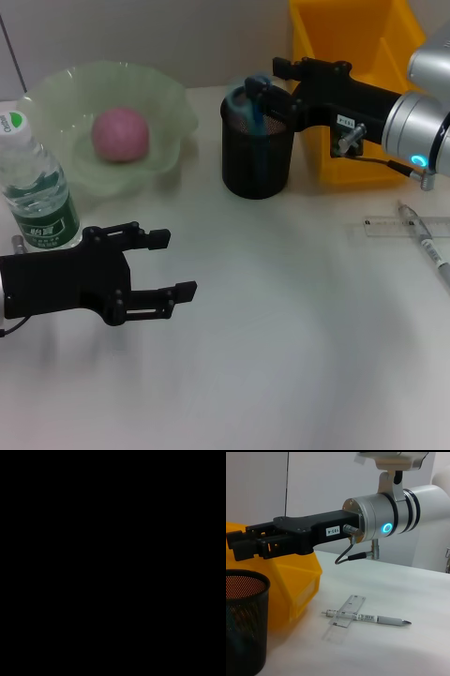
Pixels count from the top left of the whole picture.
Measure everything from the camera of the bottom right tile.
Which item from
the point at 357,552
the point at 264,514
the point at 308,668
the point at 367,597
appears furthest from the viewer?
the point at 357,552

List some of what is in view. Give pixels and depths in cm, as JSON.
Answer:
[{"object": "holder", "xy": [231, 638], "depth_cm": 29.3}]

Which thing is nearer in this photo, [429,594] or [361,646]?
[361,646]

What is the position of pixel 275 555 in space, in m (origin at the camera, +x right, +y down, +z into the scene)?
(-0.070, -0.010, 0.313)

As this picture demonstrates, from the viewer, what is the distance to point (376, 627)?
0.462 metres

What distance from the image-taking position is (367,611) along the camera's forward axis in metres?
0.514

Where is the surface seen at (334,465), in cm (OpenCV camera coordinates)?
(-1.1, -27.3, 79.5)

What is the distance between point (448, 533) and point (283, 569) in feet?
6.878

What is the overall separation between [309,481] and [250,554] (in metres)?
0.547

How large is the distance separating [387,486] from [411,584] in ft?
1.227

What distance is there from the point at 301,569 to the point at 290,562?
2.4 cm

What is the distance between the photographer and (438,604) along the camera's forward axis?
1.892ft

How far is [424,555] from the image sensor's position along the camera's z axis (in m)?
2.452

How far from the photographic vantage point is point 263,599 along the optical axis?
0.999ft

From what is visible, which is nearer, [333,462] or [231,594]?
[231,594]

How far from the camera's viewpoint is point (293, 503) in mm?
827

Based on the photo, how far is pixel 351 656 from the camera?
382 millimetres

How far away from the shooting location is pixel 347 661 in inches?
14.64
